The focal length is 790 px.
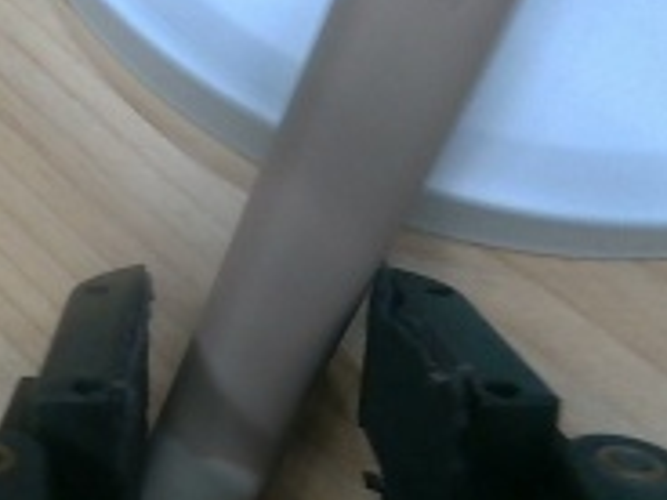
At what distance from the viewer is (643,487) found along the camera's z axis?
6.9cm

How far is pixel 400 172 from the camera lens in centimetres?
8.9

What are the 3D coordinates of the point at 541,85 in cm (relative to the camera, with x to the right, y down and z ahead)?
(3.1, -2.5, 13.1)

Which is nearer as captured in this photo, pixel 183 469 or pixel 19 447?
pixel 19 447

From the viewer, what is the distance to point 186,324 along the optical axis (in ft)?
0.39

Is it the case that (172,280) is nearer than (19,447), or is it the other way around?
(19,447)

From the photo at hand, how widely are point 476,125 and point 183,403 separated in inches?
2.52

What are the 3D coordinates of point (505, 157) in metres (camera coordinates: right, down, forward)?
(0.024, -0.013, 0.125)

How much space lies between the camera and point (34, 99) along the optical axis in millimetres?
126

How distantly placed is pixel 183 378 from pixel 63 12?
0.08m

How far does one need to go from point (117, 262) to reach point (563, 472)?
7.3 centimetres

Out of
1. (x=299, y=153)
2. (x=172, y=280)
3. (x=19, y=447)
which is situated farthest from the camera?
(x=172, y=280)

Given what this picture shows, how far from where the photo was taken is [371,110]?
0.09 metres

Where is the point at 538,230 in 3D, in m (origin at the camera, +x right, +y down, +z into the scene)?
(0.029, -0.003, 0.125)

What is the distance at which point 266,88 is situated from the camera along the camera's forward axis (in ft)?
0.40

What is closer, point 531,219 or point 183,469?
point 183,469

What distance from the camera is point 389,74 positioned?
0.286 ft

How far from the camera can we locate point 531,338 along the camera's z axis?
126 mm

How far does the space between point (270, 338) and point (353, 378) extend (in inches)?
1.33

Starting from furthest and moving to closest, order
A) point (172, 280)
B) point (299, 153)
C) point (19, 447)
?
point (172, 280), point (299, 153), point (19, 447)

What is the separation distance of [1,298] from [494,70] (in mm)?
84

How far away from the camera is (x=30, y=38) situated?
13.0cm

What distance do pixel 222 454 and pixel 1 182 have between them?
6.2cm
